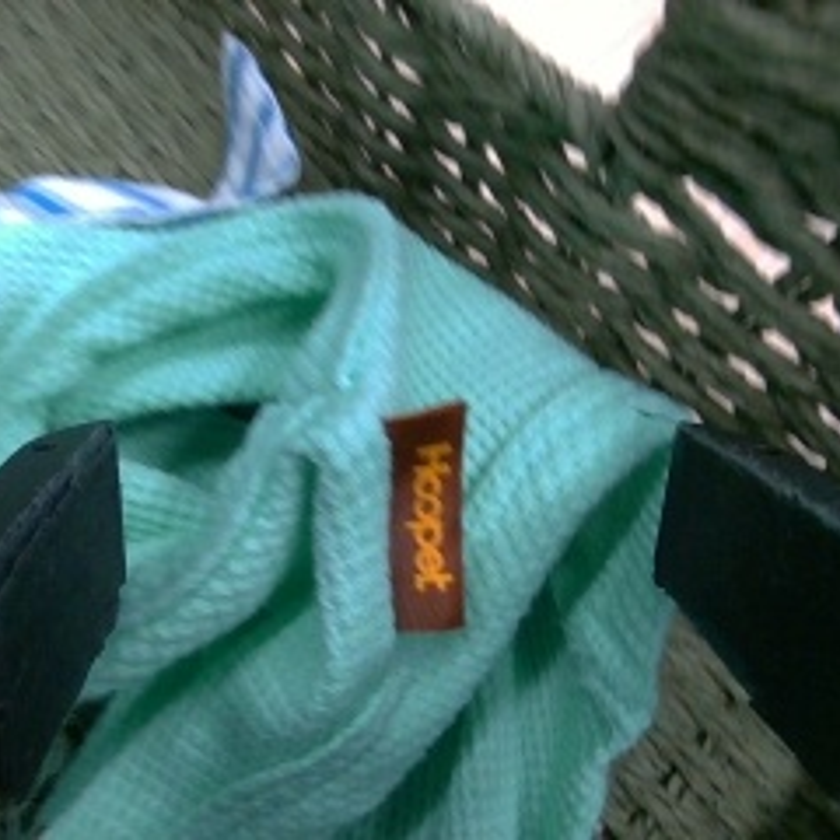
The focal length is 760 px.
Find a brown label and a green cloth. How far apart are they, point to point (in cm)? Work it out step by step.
Brown label: pixel (425, 533), depth ≈ 9.6 cm
Green cloth: pixel (302, 726), depth ≈ 10.6 cm
Gap across the image ≈ 3.2 cm
Depth gap = 10.6 − 9.6 = 1.0 cm
Total distance = √(gap across the image² + depth gap²) = √(3.2² + 1.0²) = 3.4 cm
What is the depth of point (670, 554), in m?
0.09
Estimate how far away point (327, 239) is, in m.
0.10
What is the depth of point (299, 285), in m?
0.10
